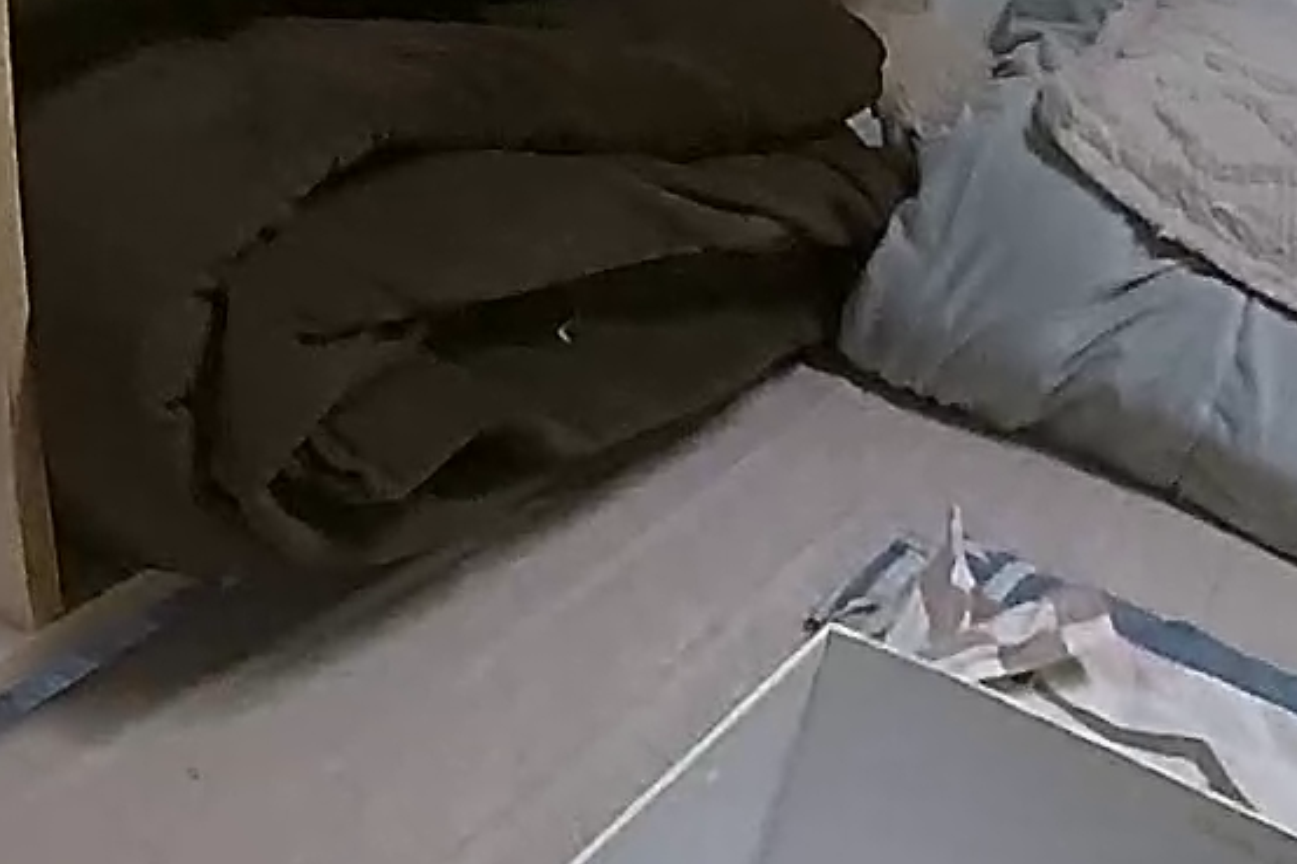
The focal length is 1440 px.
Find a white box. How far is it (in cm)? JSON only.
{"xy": [1178, 848], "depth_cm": 33.3}
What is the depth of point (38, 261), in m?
0.47
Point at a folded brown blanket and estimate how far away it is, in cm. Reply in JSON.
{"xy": [476, 286], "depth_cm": 52.1}
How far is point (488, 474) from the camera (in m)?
0.56
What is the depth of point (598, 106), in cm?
57.9
